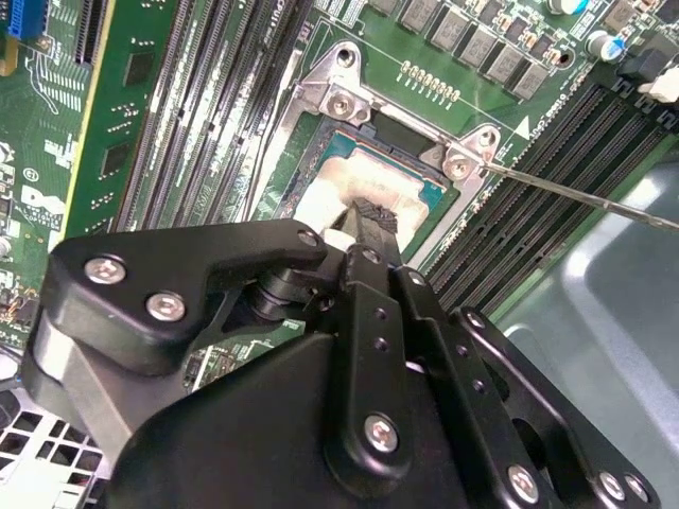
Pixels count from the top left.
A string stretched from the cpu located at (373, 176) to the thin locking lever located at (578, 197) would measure 2.5 in.
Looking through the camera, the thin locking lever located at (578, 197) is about 4.3 in away.
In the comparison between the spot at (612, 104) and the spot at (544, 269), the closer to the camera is the spot at (612, 104).
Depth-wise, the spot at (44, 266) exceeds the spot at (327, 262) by 2.2 in.
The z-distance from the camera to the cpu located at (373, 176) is 5.7 in.
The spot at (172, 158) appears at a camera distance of 5.8 in.
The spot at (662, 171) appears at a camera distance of 6.1 in.
